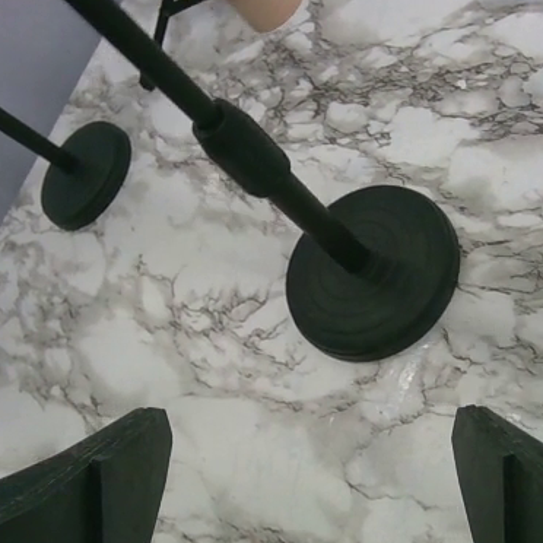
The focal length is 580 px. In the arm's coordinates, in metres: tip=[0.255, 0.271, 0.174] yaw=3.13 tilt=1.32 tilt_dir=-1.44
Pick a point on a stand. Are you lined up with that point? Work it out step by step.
Stand: at (370, 285)
Going straight down, the gripper lands at: (482, 500)
Offset right in the image ≈ -0.044 m
Offset up in the image ≈ 0.119 m
Image right, in the arm's axes = (cos(yaw), sin(yaw)) = (cos(3.13), sin(3.13)) = (-1.000, 0.012)
Image up, in the arm's axes = (-sin(yaw), cos(yaw)) = (-0.012, -1.000)
Move = offset right × image right + offset up × image up = -0.044 × (-1.000, 0.012) + 0.119 × (-0.012, -1.000) = (0.043, -0.120) m
New position = tip + move = (0.255, 0.271) + (0.043, -0.120) = (0.298, 0.151) m
Distance to move = √(0.043² + (-0.120)²) = 0.127 m
Lined up (within 0.02 m)? 0.127 ≥ 0.02, so no
